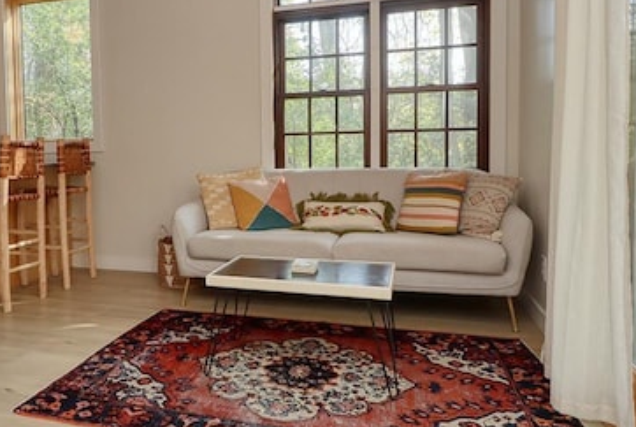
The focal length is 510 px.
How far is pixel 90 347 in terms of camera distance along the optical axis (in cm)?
247

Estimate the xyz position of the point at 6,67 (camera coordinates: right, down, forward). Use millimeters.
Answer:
(-2835, -1328, 4177)

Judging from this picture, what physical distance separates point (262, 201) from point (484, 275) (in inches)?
55.8

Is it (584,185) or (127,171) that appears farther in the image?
(127,171)

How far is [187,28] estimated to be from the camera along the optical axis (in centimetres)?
390

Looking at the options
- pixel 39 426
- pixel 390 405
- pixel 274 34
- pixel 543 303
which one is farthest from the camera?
pixel 274 34

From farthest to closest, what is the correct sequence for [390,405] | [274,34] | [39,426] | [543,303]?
[274,34]
[543,303]
[390,405]
[39,426]

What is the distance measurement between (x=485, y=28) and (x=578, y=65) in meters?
1.89

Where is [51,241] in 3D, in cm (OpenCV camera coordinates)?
(-213, 23, 380)

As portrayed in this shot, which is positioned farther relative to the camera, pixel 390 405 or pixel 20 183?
pixel 20 183

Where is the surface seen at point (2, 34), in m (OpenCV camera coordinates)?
(-2.85, -1.63, 4.14)

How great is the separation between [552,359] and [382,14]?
8.68 feet

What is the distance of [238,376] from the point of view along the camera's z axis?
2.23 meters

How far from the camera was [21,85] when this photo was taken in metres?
4.31

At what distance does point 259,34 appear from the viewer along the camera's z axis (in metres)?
3.82

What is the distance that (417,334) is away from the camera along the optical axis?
9.46ft

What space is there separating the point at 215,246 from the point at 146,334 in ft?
2.33

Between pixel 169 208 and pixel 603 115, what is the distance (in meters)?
3.07

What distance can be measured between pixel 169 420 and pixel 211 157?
2479 mm

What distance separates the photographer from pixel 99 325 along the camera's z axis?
2.79 meters

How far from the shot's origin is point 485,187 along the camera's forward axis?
10.8 feet

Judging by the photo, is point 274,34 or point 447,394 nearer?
point 447,394

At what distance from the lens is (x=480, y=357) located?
8.50 feet
